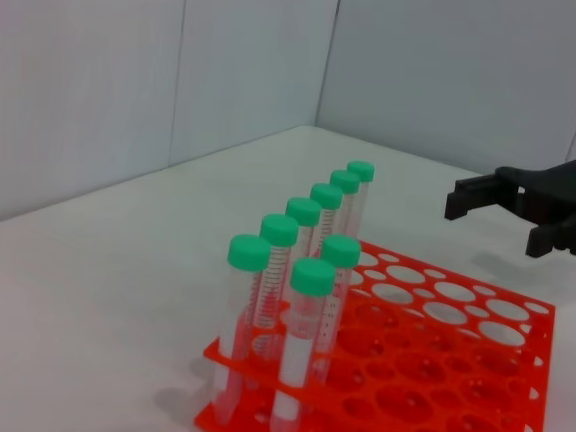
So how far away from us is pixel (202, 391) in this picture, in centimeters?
37.8 cm.

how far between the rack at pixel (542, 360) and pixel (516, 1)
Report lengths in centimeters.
63.3 cm.

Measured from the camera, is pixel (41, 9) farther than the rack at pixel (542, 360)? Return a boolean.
True

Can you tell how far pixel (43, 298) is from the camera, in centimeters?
43.7 cm.

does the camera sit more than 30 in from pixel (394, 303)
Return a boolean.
False

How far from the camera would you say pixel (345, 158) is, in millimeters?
878 mm.

